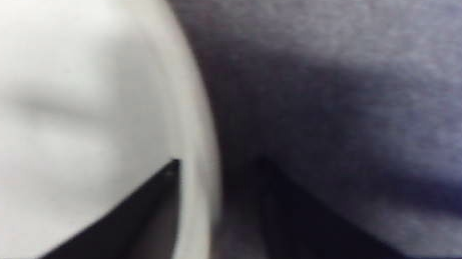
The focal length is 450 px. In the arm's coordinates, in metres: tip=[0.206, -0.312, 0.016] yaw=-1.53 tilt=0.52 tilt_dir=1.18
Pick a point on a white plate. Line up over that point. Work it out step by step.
White plate: pixel (48, 90)
Spot straight below the gripper: (219, 173)
Error right in the picture ~ -0.060 m
Error up in the picture ~ 0.021 m
Picture right, in the arm's axes = (cos(yaw), sin(yaw)) = (cos(-1.53), sin(-1.53)) = (0.041, -0.999)
Picture up, in the arm's axes = (-sin(yaw), cos(yaw)) = (0.999, 0.041)
Move = error right * picture right + error up * picture up = -0.060 * (0.041, -0.999) + 0.021 * (0.999, 0.041) = (0.019, 0.061) m
New position = tip + move = (0.206, -0.312) + (0.019, 0.061) = (0.225, -0.251) m
Length of the move = sqrt(0.019**2 + 0.061**2) = 0.064 m
Already lined up (within 0.02 m)? 0.064 >= 0.02, so no
